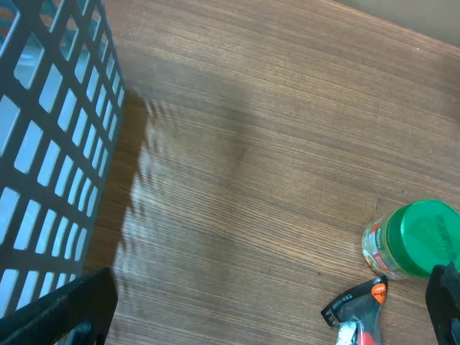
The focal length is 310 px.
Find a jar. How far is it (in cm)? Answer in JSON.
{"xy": [416, 239], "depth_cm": 25.3}
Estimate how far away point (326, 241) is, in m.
0.336
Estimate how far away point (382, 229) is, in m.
0.285
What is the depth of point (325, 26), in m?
0.447
